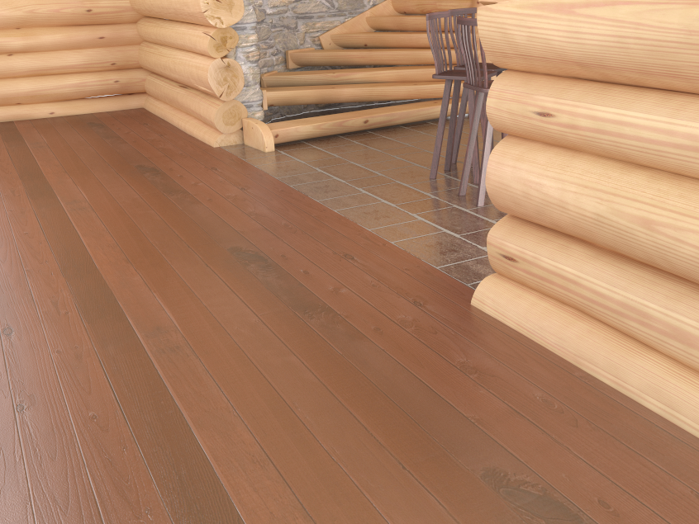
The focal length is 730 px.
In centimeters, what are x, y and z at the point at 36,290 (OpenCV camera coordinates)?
(-177, 16, 418)

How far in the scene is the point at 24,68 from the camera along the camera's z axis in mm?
9281

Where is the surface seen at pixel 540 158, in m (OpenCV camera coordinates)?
(0.86, -0.47, 3.30)

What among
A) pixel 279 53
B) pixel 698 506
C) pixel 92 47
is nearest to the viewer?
pixel 698 506

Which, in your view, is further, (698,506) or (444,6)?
(444,6)

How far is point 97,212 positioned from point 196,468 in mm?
3428

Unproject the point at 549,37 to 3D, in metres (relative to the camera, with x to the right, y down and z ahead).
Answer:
(0.83, -0.93, 3.02)

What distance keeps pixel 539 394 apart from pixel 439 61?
365 centimetres

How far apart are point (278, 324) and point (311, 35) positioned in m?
6.22

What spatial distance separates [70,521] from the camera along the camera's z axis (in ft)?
7.80

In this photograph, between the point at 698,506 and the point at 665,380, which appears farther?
the point at 665,380

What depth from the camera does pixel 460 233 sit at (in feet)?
15.9

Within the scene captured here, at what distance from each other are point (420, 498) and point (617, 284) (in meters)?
1.26

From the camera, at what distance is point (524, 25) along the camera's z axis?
10.3 feet

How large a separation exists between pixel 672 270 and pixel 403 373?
1164 mm

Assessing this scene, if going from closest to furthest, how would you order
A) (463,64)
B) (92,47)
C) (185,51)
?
(463,64), (185,51), (92,47)

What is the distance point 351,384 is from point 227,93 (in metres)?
4.96

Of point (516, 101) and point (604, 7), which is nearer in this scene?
point (604, 7)

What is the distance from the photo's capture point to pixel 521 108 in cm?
331

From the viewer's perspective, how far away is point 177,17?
804 centimetres

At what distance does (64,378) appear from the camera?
3.24 meters

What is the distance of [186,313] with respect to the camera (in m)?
3.82

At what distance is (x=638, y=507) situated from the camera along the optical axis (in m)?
2.34
